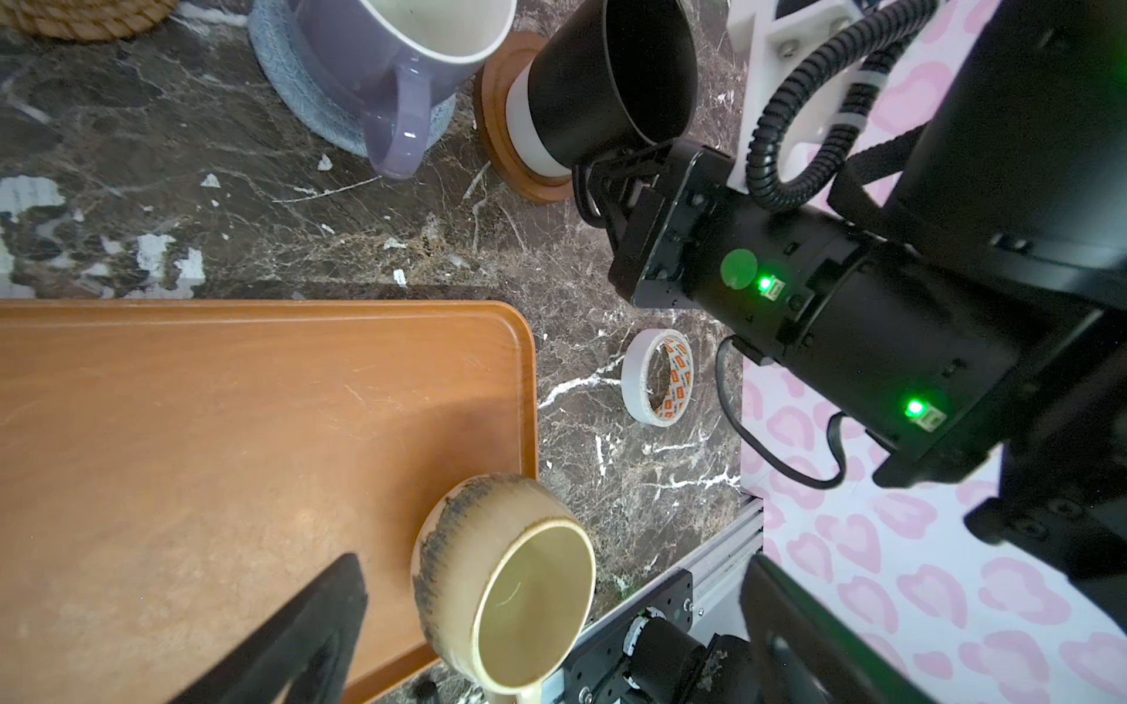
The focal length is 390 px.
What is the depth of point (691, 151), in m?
0.151
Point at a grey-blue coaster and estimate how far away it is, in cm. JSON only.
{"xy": [326, 118], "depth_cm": 21.1}
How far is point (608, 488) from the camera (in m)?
0.382
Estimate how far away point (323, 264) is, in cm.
21.9
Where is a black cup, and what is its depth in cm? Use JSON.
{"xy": [620, 106], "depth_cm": 21.0}
